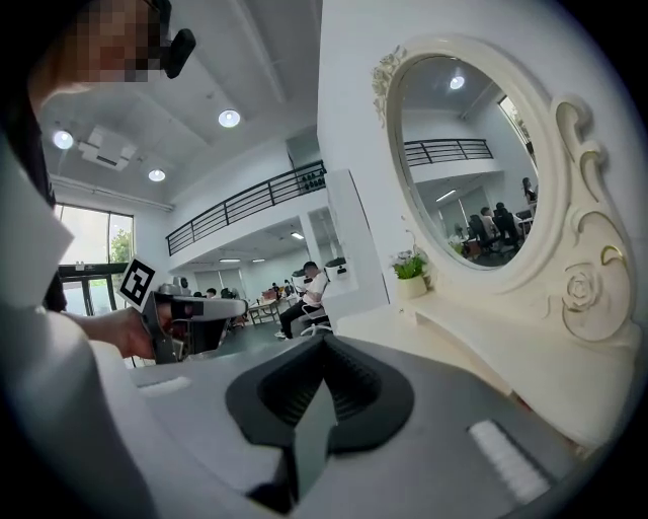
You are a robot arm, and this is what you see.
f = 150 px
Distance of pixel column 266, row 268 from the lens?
548.0 cm

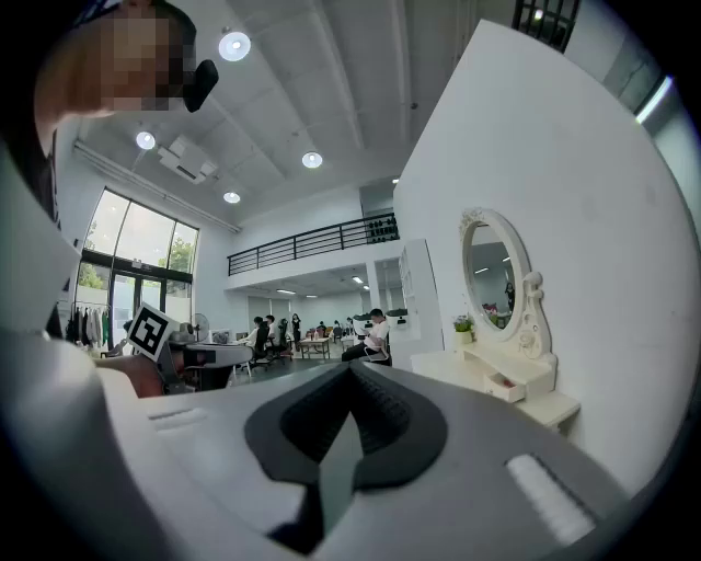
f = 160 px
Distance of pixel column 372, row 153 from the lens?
434.6 cm

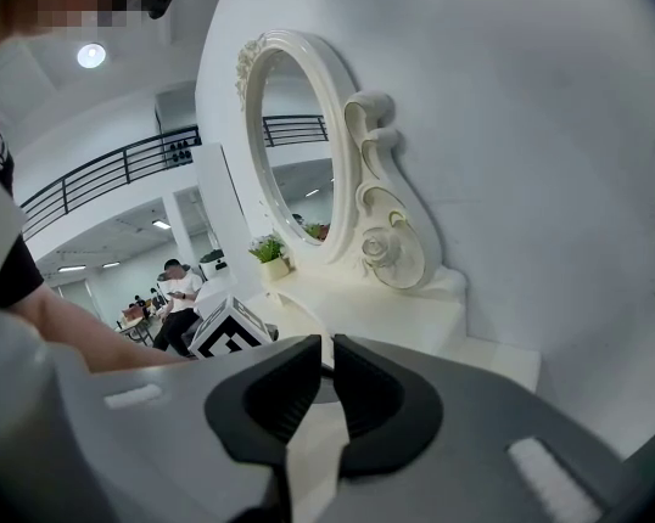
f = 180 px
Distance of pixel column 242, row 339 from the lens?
17.0 cm

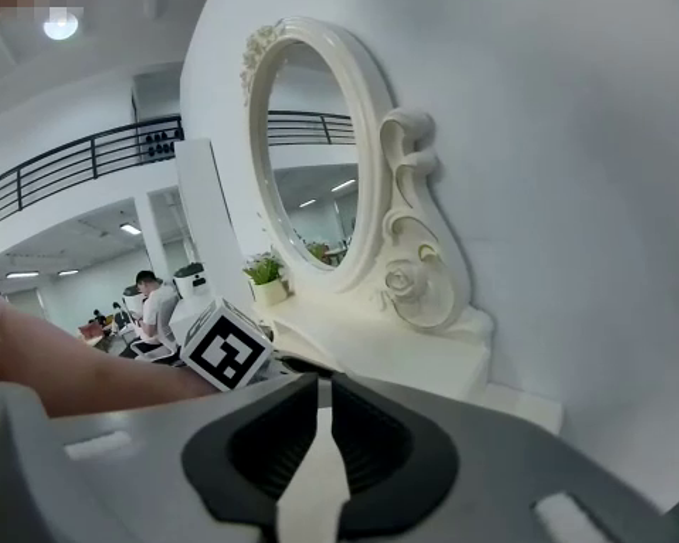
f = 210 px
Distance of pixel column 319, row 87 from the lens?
36.3 cm

